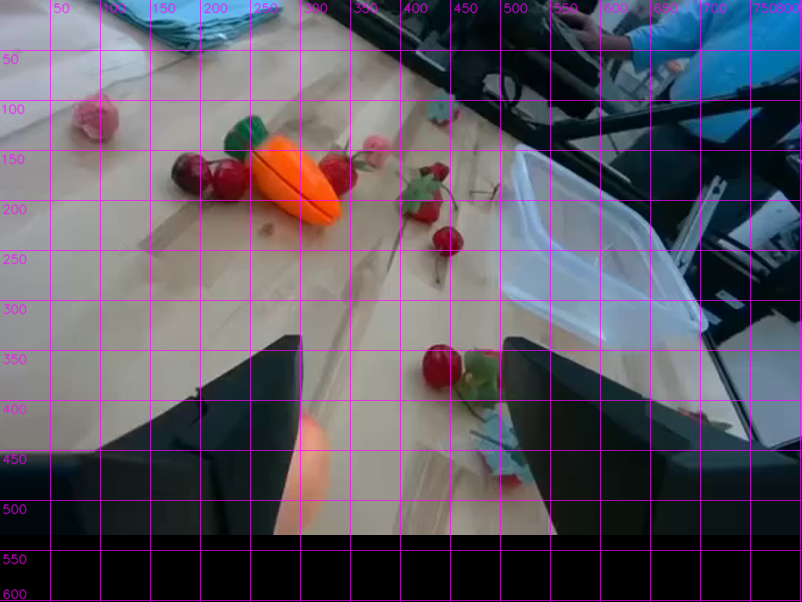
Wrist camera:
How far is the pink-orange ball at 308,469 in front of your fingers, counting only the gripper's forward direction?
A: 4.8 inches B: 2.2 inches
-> B
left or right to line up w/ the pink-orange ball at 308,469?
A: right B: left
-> B
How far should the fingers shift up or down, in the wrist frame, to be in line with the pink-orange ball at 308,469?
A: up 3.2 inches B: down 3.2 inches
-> B
